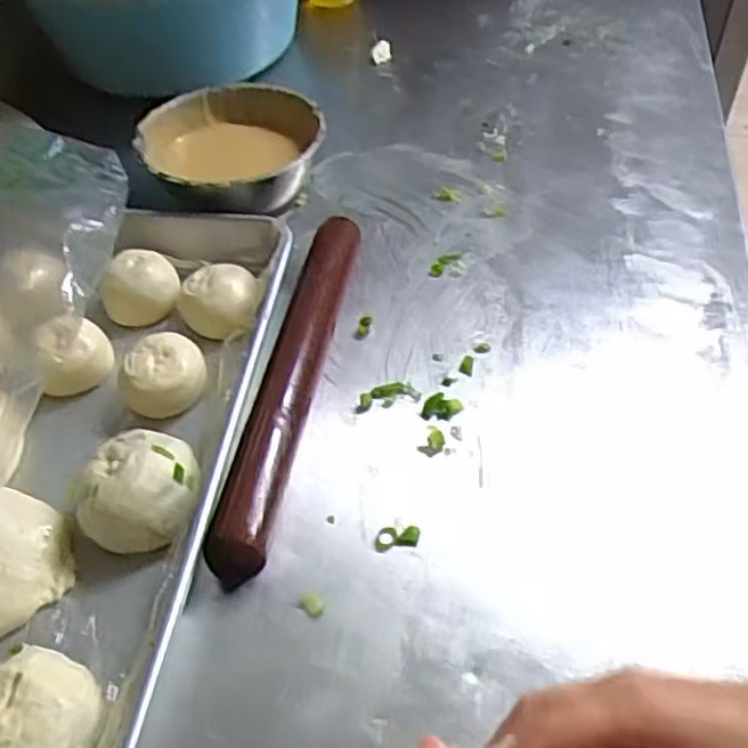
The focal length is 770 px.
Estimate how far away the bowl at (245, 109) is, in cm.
72.8
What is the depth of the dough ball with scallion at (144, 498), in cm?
48.8
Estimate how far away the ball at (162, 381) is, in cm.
55.8
